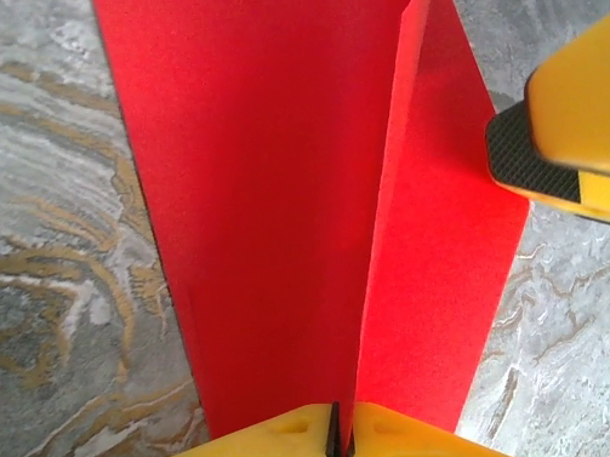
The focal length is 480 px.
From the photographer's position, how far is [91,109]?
8.6 centimetres

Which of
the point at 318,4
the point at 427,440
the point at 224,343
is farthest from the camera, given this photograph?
the point at 318,4

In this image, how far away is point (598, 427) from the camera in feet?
0.57

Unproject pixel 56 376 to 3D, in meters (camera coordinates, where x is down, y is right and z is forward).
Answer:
(0.024, -0.040, 0.077)

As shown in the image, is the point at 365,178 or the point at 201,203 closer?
the point at 201,203

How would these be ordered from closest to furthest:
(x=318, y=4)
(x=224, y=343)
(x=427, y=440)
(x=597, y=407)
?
(x=427, y=440)
(x=224, y=343)
(x=318, y=4)
(x=597, y=407)

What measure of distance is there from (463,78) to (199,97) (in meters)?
0.09

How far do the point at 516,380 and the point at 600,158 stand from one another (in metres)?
0.10

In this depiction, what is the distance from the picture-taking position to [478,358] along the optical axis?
13.6 centimetres

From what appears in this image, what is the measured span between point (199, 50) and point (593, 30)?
70 millimetres

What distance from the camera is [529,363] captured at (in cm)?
15.2

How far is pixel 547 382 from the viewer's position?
0.514ft

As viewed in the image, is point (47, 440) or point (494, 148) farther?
point (494, 148)

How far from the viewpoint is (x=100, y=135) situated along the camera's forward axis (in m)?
0.09

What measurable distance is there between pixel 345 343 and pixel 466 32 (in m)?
0.11

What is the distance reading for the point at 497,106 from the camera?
0.522ft

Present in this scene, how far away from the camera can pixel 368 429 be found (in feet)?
0.25

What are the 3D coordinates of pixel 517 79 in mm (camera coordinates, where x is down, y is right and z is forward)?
(-54, 76, 168)

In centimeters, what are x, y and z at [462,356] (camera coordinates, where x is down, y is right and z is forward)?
(3.7, 4.5, 13.2)

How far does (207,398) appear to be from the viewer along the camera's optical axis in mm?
90

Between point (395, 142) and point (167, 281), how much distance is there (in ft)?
0.23

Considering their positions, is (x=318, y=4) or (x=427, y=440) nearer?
(x=427, y=440)

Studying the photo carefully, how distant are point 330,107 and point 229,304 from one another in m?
0.05
